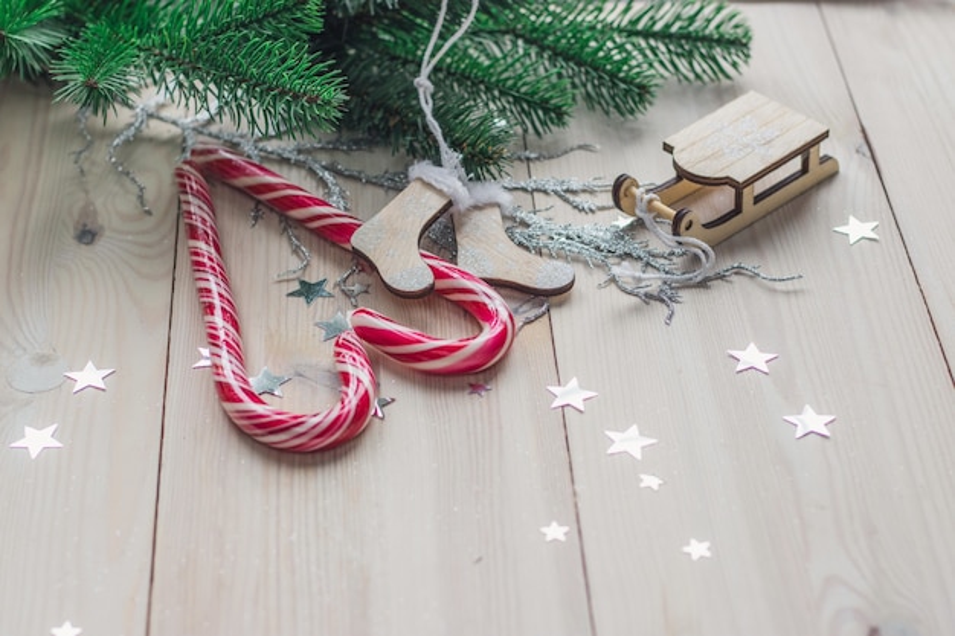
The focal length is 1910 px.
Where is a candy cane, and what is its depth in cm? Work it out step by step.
Location: (363, 318)
Edge pixels: (199, 147), (498, 360)
Size in the image = sqrt((498 - 199)**2 + (360 - 147)**2) = 367 px
Real size ~ 12.7 cm
Depth = focal length * real size / size in the image = 1910 * 12.7 / 367 = 66.1 cm
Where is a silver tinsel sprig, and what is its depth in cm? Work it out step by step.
Location: (620, 256)
Edge pixels: (510, 226), (797, 278)
Size in the image = sqrt((797 - 510)**2 + (278 - 226)**2) = 292 px
Real size ~ 10.5 cm
Depth = focal length * real size / size in the image = 1910 * 10.5 / 292 = 68.7 cm
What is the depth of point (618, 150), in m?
0.735
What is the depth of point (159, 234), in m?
0.704
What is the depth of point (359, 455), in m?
0.629
